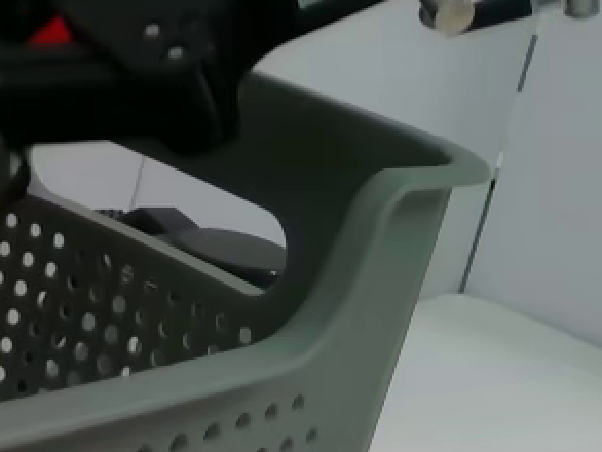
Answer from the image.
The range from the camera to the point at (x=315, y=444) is 29 cm.
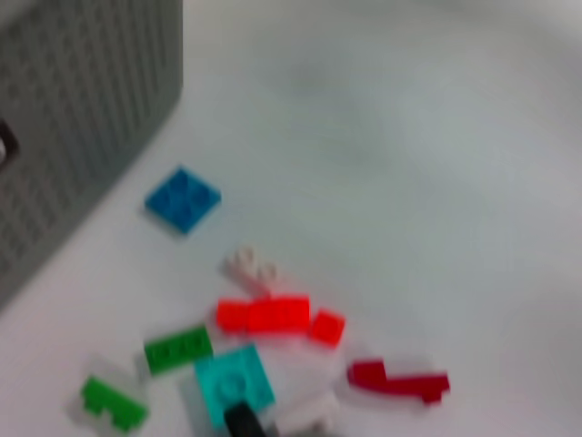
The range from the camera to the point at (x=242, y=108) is 36 cm.
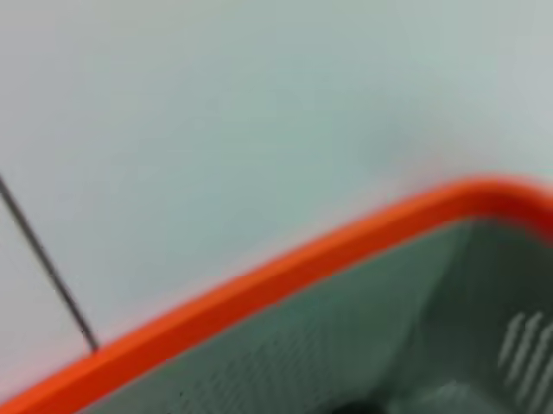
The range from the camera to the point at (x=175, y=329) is 26 cm.
